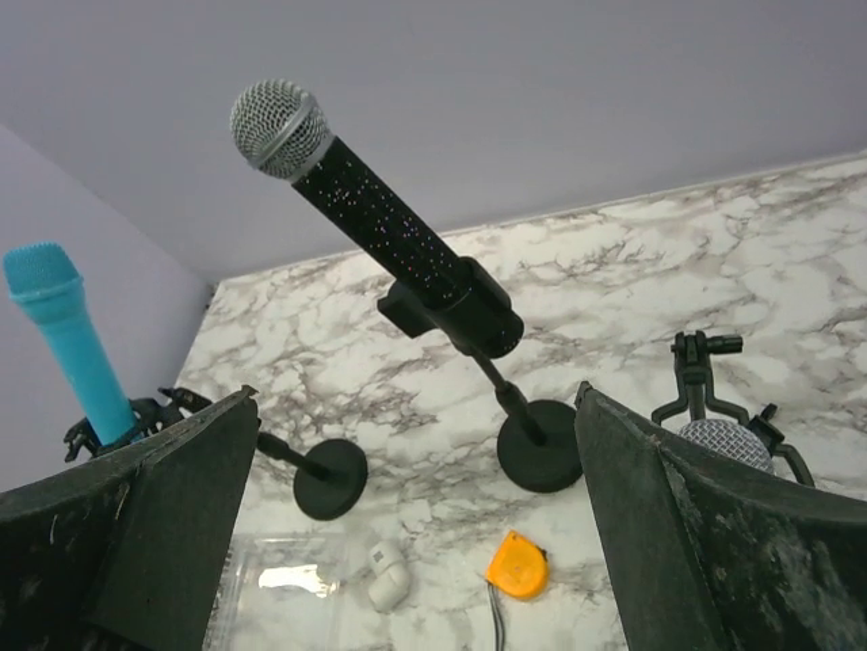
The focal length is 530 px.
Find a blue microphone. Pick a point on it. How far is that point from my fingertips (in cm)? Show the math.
Where the fingertips would meet: at (415, 398), depth: about 14.9 cm
Blue microphone: at (46, 285), depth: about 39.6 cm
Forward = object depth - fingertip depth = 39.6 - 14.9 = 24.7 cm
Right of the fingertips: about -28.8 cm
Down from the fingertips: about -5.2 cm
Straight-line distance = sqrt(forward^2 + right^2 + down^2) = sqrt(24.7^2 + (-28.8)^2 + (-5.2)^2) = 38.3 cm
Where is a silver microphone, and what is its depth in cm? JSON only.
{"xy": [724, 437], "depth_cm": 26.4}
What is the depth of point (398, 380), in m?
0.76
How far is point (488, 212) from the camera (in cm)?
84.2
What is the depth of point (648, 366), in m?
0.61
